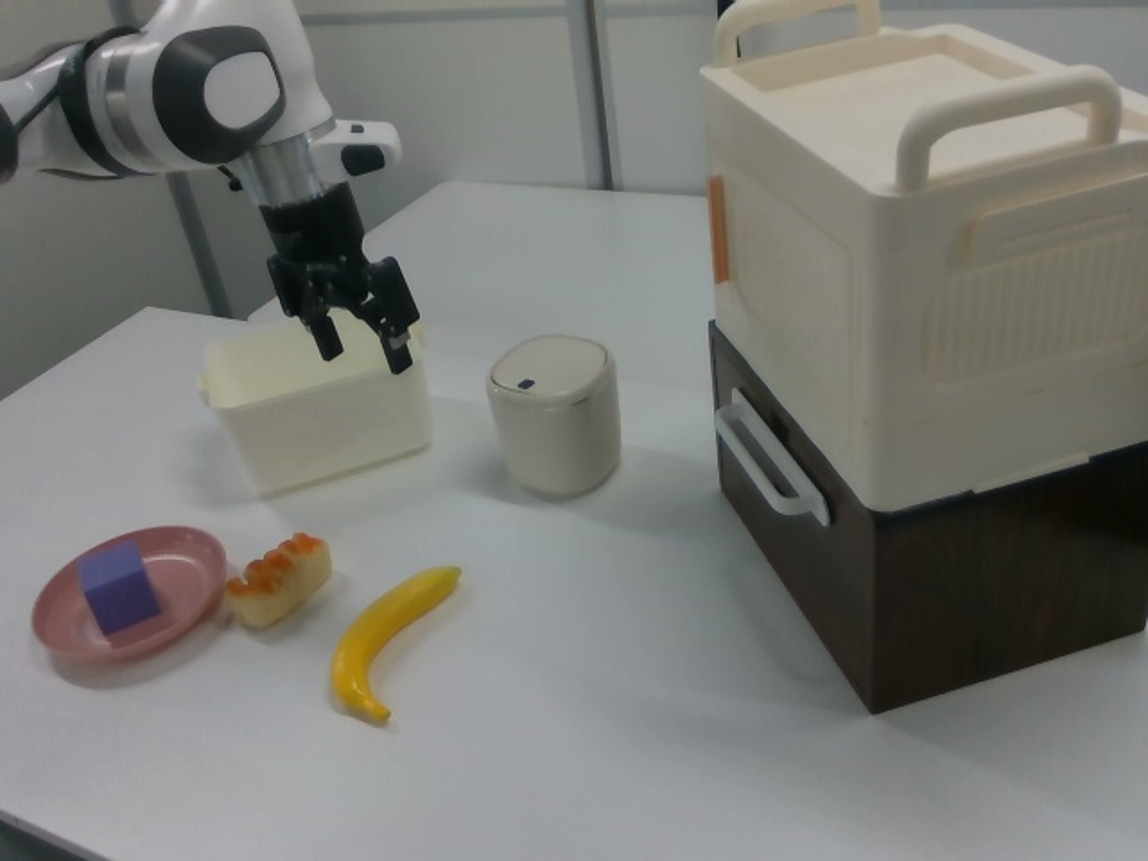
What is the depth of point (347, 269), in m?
0.898
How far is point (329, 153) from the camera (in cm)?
84.5
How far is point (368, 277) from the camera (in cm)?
88.2
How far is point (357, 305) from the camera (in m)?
0.911
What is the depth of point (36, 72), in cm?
76.5
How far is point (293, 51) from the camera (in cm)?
81.3
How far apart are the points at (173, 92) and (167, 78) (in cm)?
1.0
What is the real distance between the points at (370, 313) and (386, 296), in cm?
3.2
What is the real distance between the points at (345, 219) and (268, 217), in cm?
6.1
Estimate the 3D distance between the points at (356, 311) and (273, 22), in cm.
23.3
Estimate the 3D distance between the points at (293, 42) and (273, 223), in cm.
14.2
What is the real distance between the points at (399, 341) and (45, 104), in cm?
31.6
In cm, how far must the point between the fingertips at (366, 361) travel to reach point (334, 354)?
4.3
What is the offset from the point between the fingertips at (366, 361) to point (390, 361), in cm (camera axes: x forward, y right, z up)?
-4.2, 2.8, -0.3
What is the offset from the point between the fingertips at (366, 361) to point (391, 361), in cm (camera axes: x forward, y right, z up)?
-4.3, 3.0, -0.3
